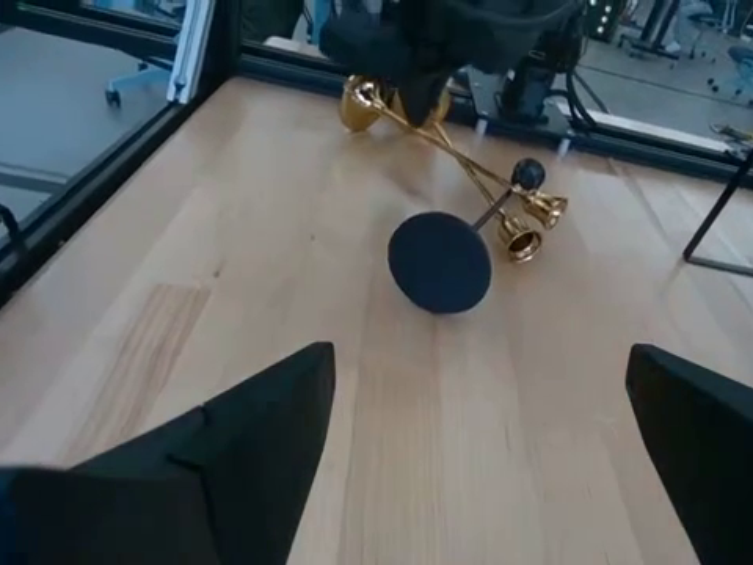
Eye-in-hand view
In 3D, how far are the fingertips from the black holder at (441, 261)? (in cm) Leave out the unit.
21.0

